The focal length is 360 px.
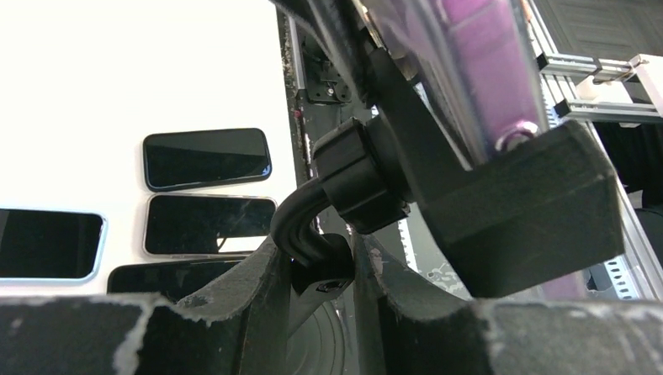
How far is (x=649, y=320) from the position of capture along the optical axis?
34mm

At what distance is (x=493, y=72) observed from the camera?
0.203 feet

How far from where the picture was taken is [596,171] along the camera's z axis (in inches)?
2.27

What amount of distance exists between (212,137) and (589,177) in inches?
17.87

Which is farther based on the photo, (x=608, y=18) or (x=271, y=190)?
(x=608, y=18)

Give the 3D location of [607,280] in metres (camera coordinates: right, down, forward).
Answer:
(0.428, 0.145, 0.566)

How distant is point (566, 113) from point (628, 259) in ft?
0.903

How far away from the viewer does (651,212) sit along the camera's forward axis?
2.282 ft

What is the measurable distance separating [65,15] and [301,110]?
0.342 m

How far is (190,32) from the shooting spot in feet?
1.737

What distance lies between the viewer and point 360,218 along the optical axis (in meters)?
0.094

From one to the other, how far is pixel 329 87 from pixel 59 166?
363mm

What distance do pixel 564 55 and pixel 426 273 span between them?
578 mm

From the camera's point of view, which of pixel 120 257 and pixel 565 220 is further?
pixel 120 257

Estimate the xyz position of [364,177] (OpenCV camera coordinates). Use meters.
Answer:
(0.008, -0.002, 0.086)

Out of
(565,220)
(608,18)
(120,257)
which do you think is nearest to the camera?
(565,220)

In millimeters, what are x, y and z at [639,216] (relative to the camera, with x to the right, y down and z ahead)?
(572, 54, 678)

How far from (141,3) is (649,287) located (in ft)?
2.979

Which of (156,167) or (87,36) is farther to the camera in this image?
(87,36)

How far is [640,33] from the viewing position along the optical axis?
7.619 ft

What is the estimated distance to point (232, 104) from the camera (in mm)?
501

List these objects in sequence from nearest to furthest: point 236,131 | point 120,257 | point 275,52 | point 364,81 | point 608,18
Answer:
point 364,81 < point 120,257 < point 236,131 < point 275,52 < point 608,18

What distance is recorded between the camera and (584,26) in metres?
2.167
